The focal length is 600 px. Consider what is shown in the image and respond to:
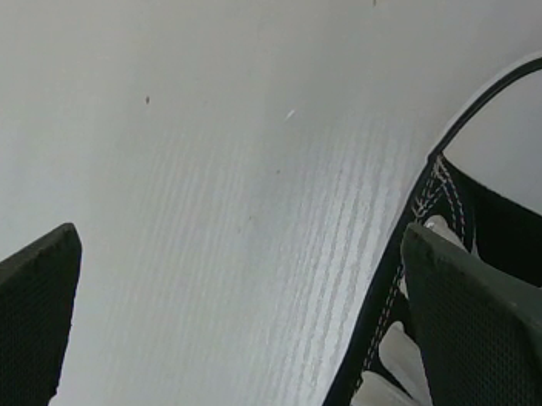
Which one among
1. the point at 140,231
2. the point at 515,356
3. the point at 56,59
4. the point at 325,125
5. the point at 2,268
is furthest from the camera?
the point at 56,59

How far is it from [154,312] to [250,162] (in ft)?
0.281

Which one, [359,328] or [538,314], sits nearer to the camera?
[538,314]

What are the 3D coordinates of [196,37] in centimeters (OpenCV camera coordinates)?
(-3.6, -7.9, 28.1)

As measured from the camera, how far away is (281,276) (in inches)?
10.04

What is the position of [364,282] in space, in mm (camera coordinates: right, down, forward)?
(36, 30, 238)

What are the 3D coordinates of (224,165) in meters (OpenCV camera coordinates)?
(-0.021, -0.017, 0.271)

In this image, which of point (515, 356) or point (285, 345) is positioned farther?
point (285, 345)

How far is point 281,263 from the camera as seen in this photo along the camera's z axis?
25.5cm

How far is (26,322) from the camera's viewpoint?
0.113m

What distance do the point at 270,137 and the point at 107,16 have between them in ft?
0.401

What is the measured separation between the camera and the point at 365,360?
188 millimetres

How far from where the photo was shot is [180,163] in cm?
28.2

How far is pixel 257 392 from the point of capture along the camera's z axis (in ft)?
0.846

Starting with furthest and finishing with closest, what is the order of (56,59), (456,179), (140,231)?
1. (56,59)
2. (140,231)
3. (456,179)

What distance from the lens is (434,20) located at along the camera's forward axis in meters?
0.229

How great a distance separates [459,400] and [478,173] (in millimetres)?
83

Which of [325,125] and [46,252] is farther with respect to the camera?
[325,125]

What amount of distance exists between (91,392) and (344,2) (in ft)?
0.725

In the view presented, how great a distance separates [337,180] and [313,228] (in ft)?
0.072

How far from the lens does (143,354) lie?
0.941ft

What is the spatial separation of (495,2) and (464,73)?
2.8 cm

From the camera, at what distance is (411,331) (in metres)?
0.171
